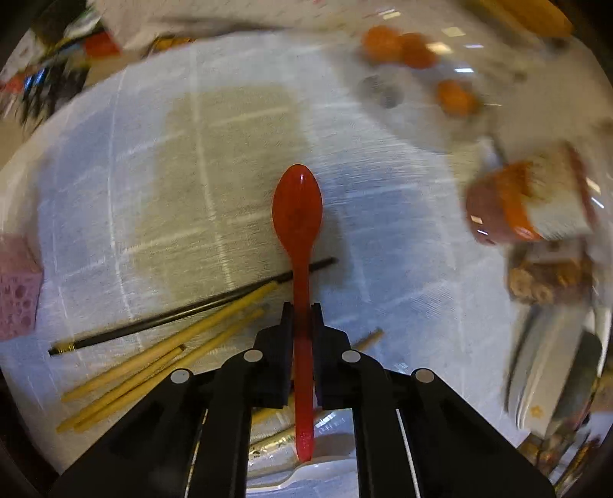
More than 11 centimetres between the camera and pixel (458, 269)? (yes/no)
yes
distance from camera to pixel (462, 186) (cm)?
~15.3 centimetres
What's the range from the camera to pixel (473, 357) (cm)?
~14.7 centimetres
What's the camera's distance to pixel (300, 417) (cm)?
~9.1 centimetres
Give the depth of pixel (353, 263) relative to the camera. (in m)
~0.138 metres
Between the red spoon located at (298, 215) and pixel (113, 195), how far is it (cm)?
~13.0 centimetres
